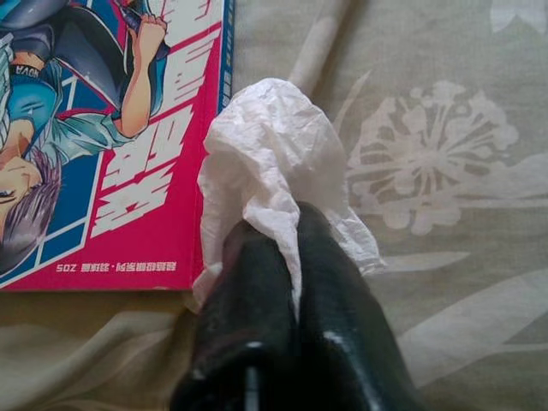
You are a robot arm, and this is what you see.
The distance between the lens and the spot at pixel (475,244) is 0.114 meters.
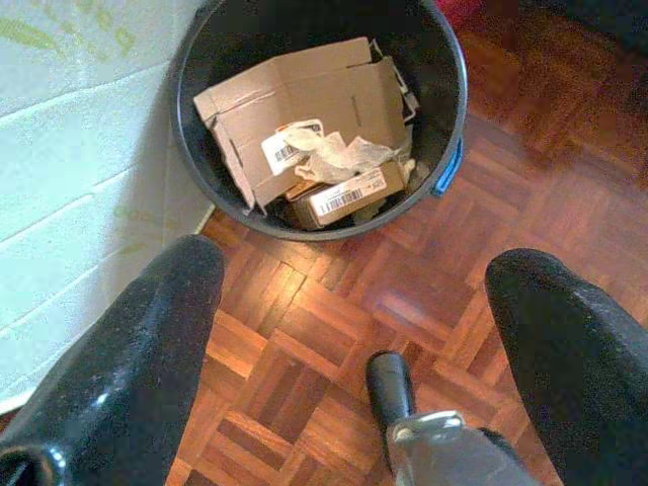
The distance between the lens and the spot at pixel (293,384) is 0.655 meters.
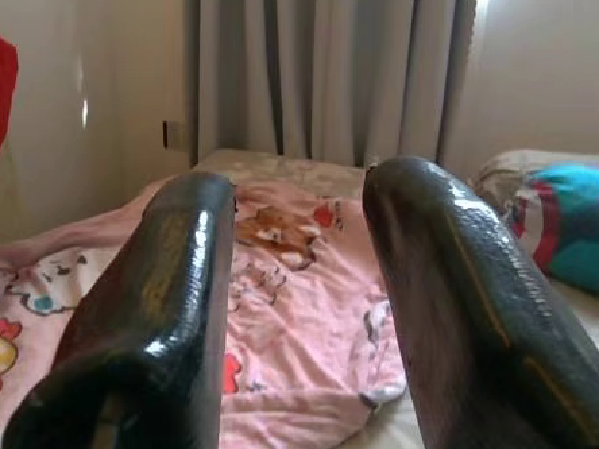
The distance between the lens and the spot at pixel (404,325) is 0.085 meters.
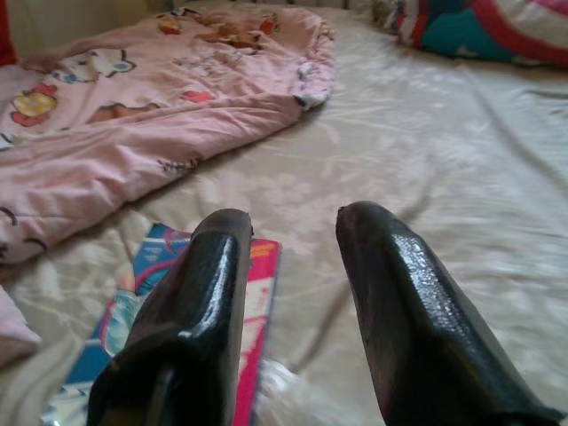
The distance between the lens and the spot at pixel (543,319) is 0.345 meters.
